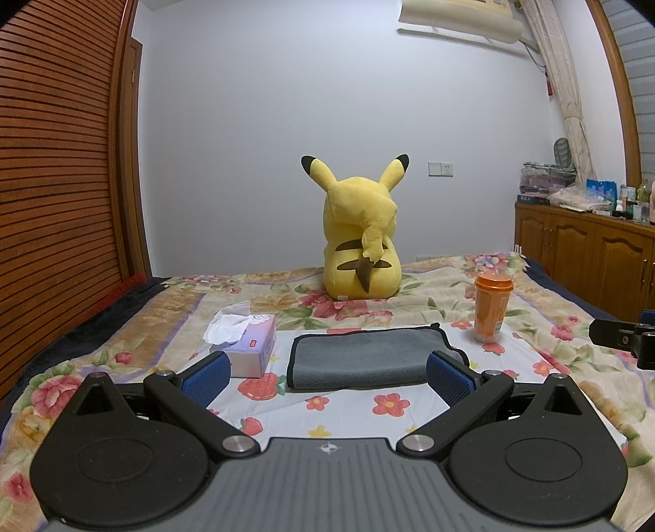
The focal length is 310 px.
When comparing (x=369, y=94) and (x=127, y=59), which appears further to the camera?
(x=369, y=94)

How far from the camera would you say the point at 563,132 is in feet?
4.80

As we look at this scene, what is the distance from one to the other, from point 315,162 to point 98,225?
727mm

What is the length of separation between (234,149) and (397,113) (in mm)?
1021

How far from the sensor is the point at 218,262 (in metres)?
1.87

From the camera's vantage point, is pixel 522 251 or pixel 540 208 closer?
pixel 540 208

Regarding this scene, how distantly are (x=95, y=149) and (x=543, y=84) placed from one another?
268.5cm

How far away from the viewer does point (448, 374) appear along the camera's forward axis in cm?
12.2

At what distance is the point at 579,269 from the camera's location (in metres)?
1.21

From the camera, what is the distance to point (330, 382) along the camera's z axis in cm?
45.2

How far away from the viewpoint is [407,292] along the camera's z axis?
904mm

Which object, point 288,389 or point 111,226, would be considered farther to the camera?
point 111,226

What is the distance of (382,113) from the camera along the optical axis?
5.358 feet

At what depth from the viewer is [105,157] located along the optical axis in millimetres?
710

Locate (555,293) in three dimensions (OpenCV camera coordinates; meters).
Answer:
(0.735, 0.034, 0.801)

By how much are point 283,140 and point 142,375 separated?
1.57 meters

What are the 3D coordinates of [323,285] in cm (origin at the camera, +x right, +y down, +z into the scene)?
(-2.4, 0.6, 99.9)
